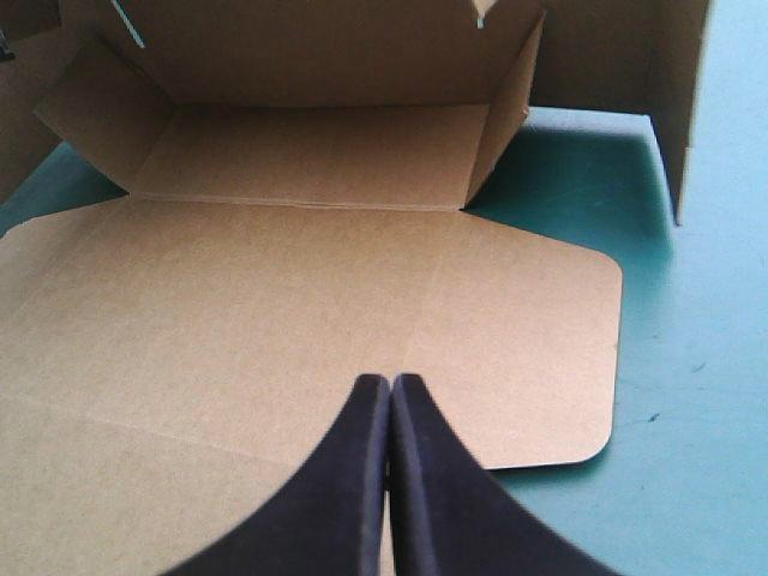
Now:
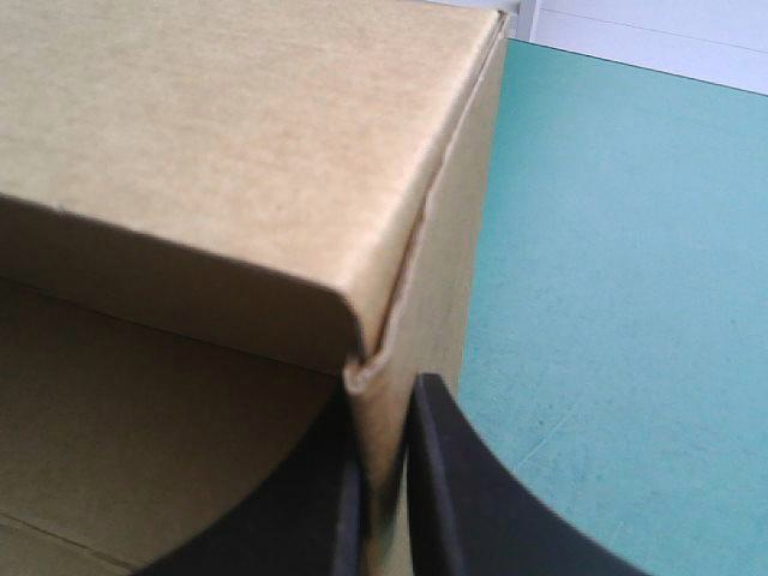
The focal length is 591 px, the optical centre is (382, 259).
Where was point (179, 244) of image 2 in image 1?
out of view
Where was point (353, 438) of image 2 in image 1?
on the gripper
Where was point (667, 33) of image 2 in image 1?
out of view
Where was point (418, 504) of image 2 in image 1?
on the gripper
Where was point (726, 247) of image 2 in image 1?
out of view
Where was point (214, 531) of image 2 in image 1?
on the gripper
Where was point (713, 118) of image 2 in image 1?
out of view
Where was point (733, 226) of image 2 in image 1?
out of view
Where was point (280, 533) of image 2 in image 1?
on the gripper
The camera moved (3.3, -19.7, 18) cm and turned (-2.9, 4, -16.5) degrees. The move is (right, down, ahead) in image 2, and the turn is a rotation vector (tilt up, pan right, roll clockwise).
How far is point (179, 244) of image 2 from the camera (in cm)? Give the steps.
Same point in image 1: out of view, so can't triangulate
Estimated depth ≈ 8.7 cm
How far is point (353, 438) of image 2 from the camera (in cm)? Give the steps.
Same point in image 1: it moves with the camera, so can't triangulate
Estimated depth ≈ 9.1 cm
